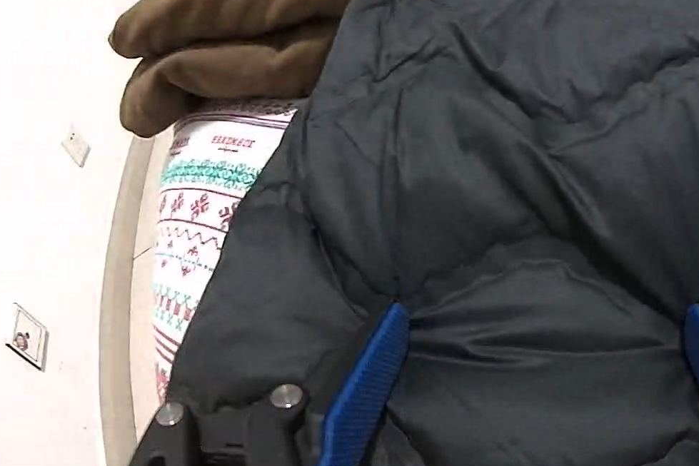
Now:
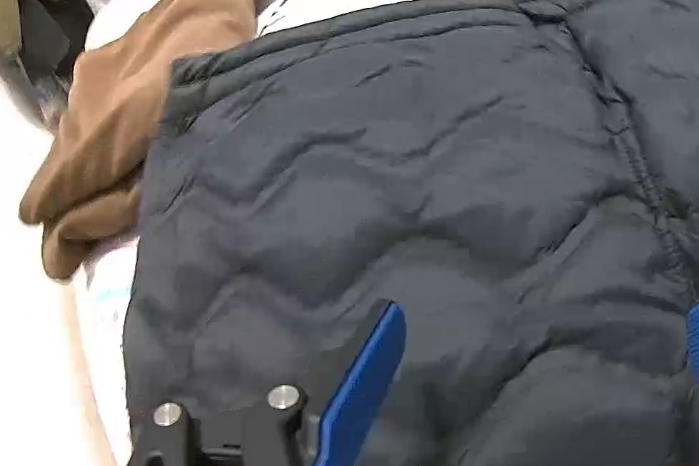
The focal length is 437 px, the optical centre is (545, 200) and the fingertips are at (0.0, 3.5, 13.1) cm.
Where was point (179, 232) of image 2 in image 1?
[404, 111]
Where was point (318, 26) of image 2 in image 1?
out of view
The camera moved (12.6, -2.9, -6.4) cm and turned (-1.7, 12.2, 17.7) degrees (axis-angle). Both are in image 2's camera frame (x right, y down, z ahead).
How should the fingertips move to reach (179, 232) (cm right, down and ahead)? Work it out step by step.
In image 1: (404, 111)
Lens distortion: too large to triangulate
Estimated depth: about 18.8 cm
Right of the camera: about -21.3 cm
Down from the camera: about 1.9 cm
Offset = (right, down, depth) - fingertips = (-21.3, 1.9, 18.8) - (0.0, 3.5, 13.1) = (-21.3, -1.6, 5.7) cm
If I closed now, would that point be between the fingertips? no
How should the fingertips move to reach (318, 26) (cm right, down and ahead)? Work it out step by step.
In image 1: out of view, so can't triangulate
Estimated depth: about 26.0 cm
Right of the camera: about -15.9 cm
Down from the camera: about -12.3 cm
Offset = (right, down, depth) - fingertips = (-15.9, -12.3, 26.0) - (0.0, 3.5, 13.1) = (-15.9, -15.8, 12.9) cm
If I closed now, would that point be between the fingertips? no
